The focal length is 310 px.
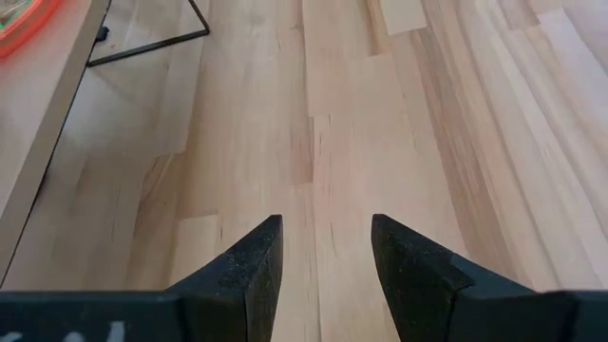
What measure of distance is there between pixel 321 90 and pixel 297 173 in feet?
0.32

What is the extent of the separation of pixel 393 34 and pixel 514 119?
0.505 ft

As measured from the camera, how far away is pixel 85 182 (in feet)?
1.16

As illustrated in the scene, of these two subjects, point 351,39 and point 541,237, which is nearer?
point 541,237

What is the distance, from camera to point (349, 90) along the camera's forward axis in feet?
1.04

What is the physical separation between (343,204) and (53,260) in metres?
0.30

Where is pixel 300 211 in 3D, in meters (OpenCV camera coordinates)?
(-0.001, 0.034, 0.273)

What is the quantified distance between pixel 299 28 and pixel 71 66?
0.841ft

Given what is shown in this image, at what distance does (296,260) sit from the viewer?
0.837ft

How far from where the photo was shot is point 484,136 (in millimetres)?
262

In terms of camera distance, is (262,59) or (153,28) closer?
(262,59)

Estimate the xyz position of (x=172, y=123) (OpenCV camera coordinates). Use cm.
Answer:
(-15.3, -5.8, 36.1)

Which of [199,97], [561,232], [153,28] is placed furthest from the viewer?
[153,28]

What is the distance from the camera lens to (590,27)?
283mm

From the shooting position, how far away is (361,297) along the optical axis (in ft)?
0.76

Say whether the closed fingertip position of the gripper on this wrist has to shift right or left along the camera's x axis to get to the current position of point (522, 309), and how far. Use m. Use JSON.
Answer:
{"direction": "right", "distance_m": 0.021}

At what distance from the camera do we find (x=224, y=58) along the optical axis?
0.39 meters

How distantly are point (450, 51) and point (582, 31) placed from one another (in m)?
0.11

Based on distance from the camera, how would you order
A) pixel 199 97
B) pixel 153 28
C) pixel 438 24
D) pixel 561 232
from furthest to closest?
pixel 153 28 > pixel 199 97 > pixel 438 24 > pixel 561 232

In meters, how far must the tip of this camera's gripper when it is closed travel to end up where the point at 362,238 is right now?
0.15

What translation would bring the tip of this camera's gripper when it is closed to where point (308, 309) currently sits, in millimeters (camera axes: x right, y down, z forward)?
(-6, 87, 127)

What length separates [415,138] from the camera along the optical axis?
27.7 centimetres

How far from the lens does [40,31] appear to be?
227 millimetres

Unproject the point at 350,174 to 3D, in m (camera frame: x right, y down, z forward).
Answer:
(0.043, 0.001, 0.277)

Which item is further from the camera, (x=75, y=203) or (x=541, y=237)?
(x=75, y=203)

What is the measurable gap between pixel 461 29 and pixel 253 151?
25.1 centimetres

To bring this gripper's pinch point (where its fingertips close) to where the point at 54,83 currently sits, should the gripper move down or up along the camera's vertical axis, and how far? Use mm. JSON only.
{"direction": "up", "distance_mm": 76}
